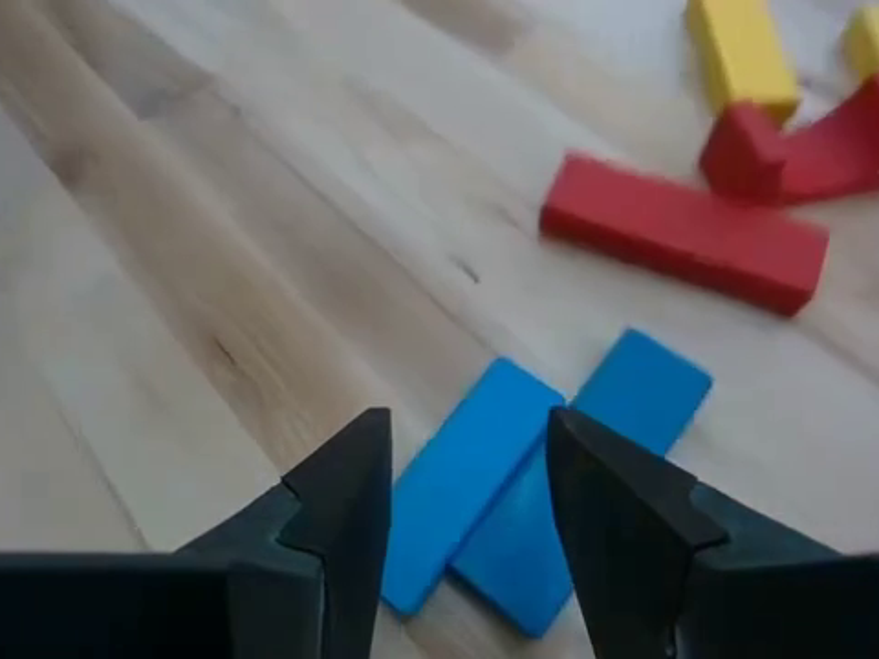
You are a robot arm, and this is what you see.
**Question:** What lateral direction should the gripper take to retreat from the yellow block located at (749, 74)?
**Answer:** left

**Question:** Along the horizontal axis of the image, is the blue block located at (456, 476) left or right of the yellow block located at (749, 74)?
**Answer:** left

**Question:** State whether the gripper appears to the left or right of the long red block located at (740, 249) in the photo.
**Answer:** left

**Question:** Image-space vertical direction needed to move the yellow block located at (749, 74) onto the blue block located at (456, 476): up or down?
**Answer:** down

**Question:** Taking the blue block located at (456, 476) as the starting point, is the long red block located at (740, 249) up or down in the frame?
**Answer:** up

